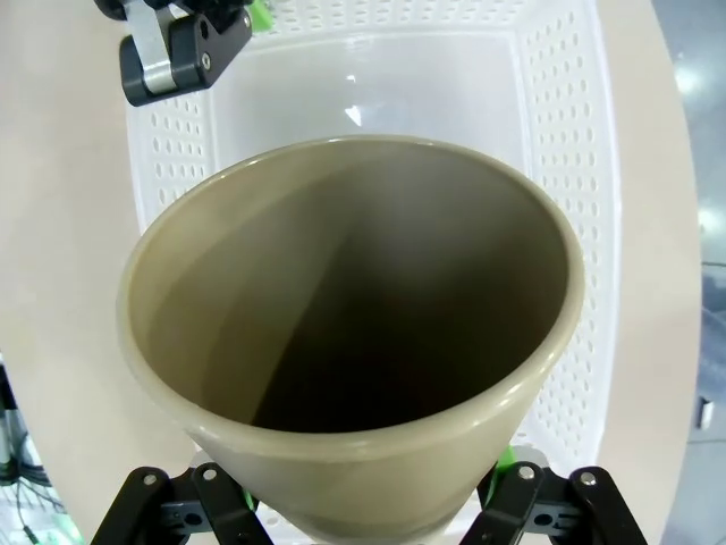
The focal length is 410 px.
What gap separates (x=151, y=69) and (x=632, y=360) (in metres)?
0.345

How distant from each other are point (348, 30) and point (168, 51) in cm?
15.2

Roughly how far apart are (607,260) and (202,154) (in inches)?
8.63

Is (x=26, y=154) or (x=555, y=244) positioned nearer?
(x=555, y=244)

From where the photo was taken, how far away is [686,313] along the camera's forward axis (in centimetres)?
27.1

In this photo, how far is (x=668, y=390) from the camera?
28.2 cm

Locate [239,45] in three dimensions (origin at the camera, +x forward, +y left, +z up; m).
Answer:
(0.125, 0.044, 0.086)

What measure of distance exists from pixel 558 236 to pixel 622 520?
6.6 centimetres

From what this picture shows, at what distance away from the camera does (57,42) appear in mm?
204

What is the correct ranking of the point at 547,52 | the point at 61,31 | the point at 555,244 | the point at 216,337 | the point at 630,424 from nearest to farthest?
the point at 555,244 < the point at 216,337 < the point at 547,52 < the point at 61,31 < the point at 630,424

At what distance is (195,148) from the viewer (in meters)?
0.204

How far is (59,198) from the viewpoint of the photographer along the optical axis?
0.225 meters

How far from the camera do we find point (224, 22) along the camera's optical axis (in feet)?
0.367

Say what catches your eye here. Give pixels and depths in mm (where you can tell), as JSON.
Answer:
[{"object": "cup", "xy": [353, 342]}, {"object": "basket", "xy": [562, 172], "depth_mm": 203}]

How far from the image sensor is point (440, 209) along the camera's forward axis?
108 millimetres

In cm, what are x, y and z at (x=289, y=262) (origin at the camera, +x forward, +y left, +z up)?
(11.9, 2.2, 0.7)

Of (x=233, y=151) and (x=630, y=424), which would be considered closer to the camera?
(x=233, y=151)

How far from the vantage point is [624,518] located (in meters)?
0.070
